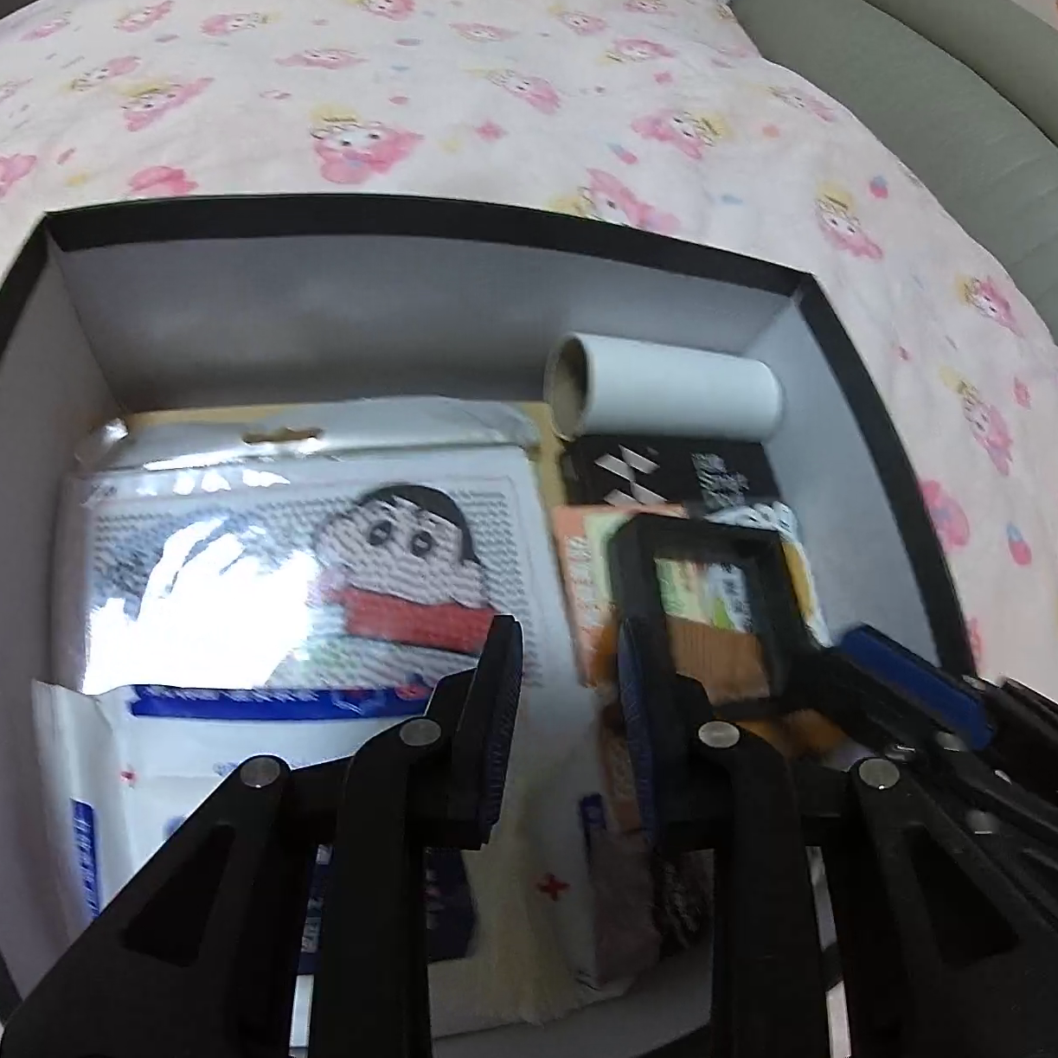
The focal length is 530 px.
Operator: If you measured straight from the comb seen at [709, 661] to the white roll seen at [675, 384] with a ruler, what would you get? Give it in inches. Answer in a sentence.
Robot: The segment joining the comb seen at [709, 661] and the white roll seen at [675, 384] has a length of 4.2 in.
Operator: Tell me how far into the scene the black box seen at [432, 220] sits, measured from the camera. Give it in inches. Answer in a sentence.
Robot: Looking through the camera, the black box seen at [432, 220] is about 5.5 in away.
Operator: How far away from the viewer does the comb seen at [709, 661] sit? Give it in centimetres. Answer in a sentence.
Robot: The camera sees the comb seen at [709, 661] at a depth of 17.0 cm.
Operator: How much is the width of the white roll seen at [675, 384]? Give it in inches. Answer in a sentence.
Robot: In reality, the white roll seen at [675, 384] is 1.5 in wide.
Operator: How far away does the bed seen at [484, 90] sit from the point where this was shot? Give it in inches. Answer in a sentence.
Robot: Along the camera's viewing axis, the bed seen at [484, 90] is 14.2 in out.
